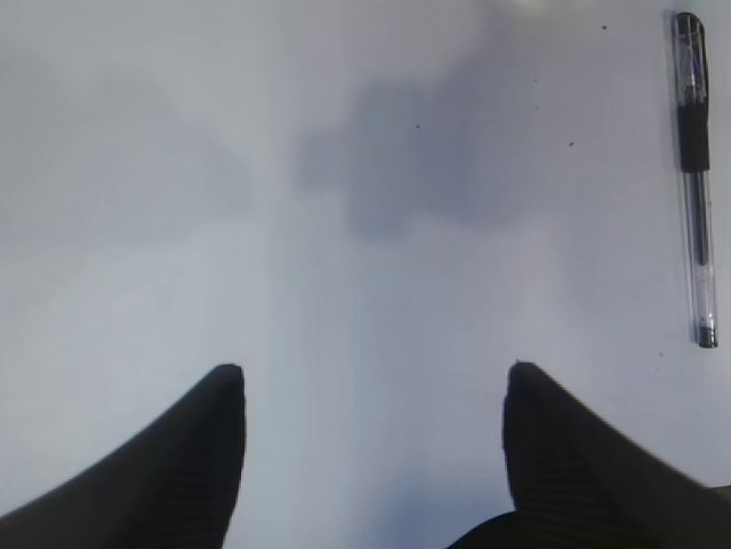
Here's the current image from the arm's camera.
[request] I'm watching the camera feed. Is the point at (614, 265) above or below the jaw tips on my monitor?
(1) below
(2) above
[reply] 2
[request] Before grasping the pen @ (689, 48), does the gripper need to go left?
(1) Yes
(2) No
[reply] 2
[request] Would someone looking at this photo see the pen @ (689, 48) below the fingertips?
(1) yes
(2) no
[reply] 2
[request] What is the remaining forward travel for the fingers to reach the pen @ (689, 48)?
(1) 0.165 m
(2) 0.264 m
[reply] 1
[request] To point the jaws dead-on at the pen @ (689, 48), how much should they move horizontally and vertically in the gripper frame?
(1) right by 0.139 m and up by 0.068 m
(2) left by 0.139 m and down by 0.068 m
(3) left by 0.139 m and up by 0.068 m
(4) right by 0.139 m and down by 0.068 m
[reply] 1
